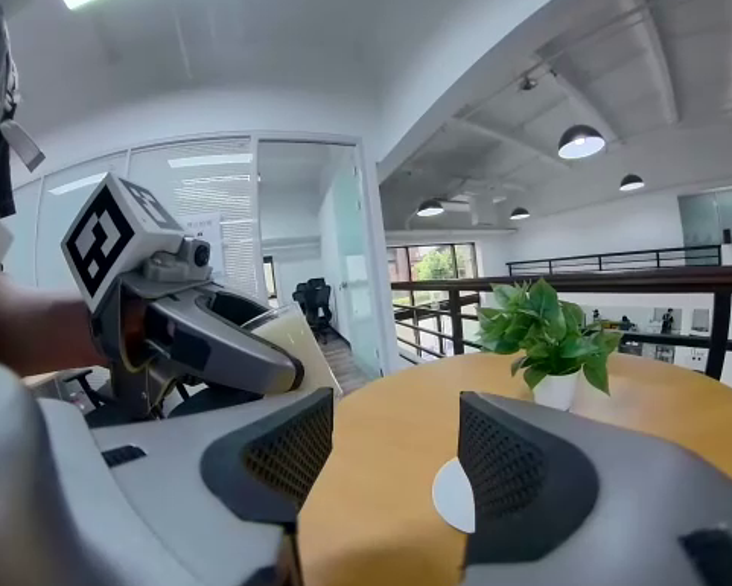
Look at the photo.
The surface at (594,192) appears at a camera distance of 3.51 m.
Between the surface at (443,455) and the surface at (384,172), the lens is nearest to the surface at (443,455).
Judging by eye, the surface at (337,166) is 2.43 m from the camera.
The vector from the surface at (384,172) to the surface at (531,130) has a length of 3.36 m.
Between the surface at (531,130) and the surface at (230,168), the one lying at greater depth is the surface at (531,130).
The surface at (472,262) sits 5.85 m from the camera.
